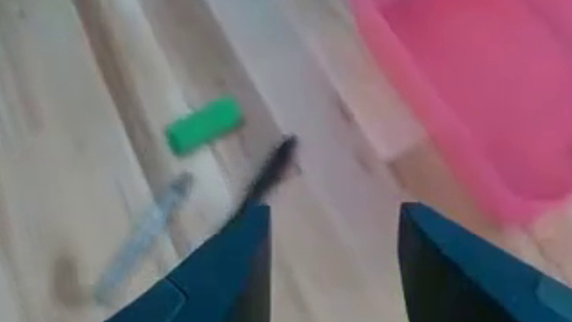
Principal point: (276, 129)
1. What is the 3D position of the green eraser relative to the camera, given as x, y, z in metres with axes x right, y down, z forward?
(-0.044, -0.007, 0.367)
